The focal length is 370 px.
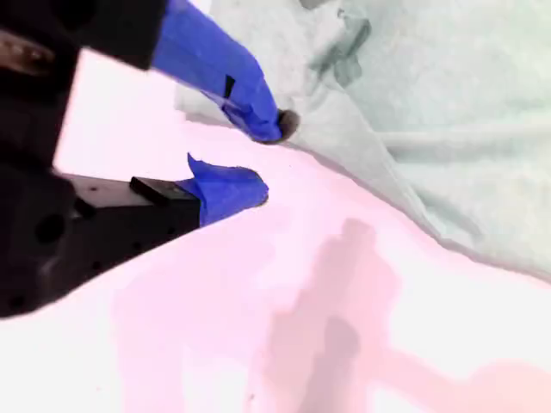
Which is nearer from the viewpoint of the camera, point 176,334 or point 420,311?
point 420,311

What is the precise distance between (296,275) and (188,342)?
0.310ft

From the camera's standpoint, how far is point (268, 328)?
198 mm

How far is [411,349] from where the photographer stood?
0.511 ft

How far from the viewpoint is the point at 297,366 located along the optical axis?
0.606ft

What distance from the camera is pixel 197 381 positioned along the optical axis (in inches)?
8.76

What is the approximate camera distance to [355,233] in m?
0.18

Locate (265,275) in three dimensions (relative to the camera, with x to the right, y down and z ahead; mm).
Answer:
(-16, 47, 206)

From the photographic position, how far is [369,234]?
174 millimetres

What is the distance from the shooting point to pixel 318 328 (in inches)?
7.15

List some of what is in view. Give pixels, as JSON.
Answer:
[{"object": "tshirt", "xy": [448, 113]}]

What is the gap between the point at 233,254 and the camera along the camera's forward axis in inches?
8.81

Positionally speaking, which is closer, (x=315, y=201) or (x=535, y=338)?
(x=535, y=338)

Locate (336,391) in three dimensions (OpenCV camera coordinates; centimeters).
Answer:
(1.9, 9.6, 17.0)

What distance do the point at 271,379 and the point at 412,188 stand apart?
0.419 feet

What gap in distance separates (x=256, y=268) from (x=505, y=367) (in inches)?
4.91

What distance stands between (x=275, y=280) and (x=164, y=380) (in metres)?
0.11
